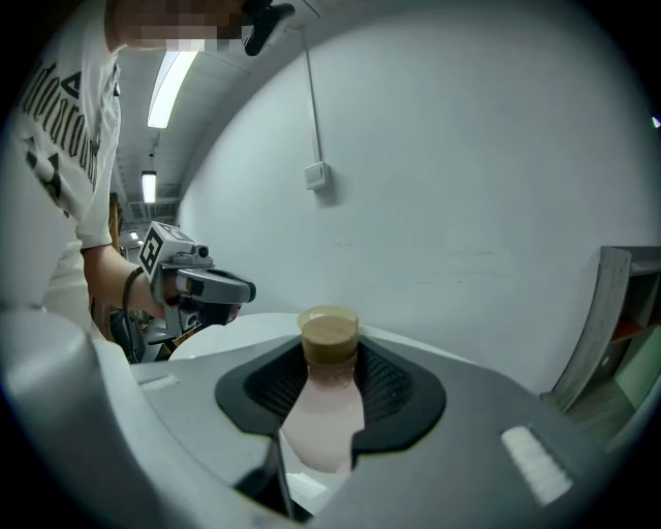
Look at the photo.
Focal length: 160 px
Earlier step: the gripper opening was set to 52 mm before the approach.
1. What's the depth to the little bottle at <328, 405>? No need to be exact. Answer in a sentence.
The camera depth at the little bottle at <328, 405> is 275 millimetres.
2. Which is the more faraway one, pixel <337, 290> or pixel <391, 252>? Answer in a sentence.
For pixel <337, 290> versus pixel <391, 252>, the deeper object is pixel <337, 290>.
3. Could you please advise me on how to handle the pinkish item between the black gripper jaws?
Hold it upright with a gentle, steady grip, as it may be breakable.
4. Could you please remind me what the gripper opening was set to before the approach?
It was 52 mm.
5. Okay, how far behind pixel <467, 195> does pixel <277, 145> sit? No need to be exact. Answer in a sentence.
Seen from the camera, pixel <277, 145> lies further off than pixel <467, 195> by about 312 millimetres.
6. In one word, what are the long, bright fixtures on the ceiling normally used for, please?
Lighting
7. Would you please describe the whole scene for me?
A gripper with black jaws is around a pinkish container with a tan, wood-like top, above a white surface. A person in a white shirt with dark lettering stands on the left, holding another gripper-like device. Behind them are a plain pale wall and, on the right, a shelf unit.
